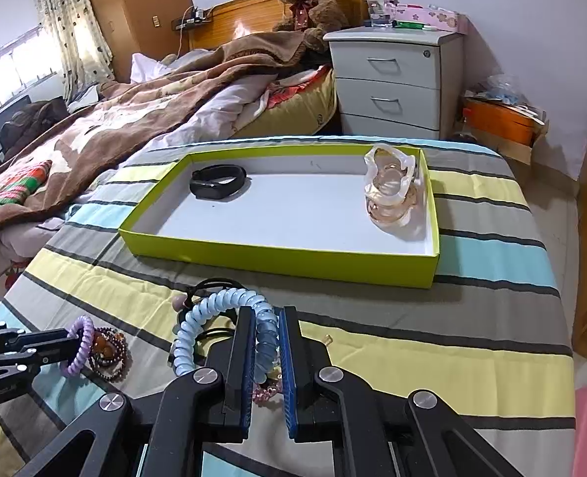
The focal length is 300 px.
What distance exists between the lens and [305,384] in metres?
0.075

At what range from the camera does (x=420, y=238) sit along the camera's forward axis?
0.236 metres

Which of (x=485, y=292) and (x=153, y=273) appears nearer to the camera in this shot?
(x=485, y=292)

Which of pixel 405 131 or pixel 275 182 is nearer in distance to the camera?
pixel 275 182

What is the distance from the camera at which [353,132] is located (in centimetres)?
109.0

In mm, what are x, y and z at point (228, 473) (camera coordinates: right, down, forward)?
(-33, 131, 129)

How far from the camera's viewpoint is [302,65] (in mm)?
1043

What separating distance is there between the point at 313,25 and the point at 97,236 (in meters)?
1.126

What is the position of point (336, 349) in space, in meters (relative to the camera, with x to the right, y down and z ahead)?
(0.028, 0.069, 0.180)

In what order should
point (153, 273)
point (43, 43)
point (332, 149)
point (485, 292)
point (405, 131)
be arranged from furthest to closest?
point (43, 43) → point (405, 131) → point (332, 149) → point (153, 273) → point (485, 292)

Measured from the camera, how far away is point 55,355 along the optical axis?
6.54 inches

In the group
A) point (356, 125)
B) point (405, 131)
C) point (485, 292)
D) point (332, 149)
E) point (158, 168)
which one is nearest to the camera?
point (485, 292)

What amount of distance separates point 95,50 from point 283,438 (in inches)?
118.15

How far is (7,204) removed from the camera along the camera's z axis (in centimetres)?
50.2

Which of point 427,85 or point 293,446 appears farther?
point 427,85

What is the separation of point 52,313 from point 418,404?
327 mm

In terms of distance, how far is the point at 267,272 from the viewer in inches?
9.31

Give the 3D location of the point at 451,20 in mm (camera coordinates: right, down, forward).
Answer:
(607, -789, 789)

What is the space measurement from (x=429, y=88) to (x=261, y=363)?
94.9 centimetres

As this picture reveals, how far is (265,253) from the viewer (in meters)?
0.217

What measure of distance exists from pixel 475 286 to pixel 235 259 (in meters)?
0.184

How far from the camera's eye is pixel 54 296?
0.252 meters

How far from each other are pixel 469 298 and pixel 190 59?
1.951 m
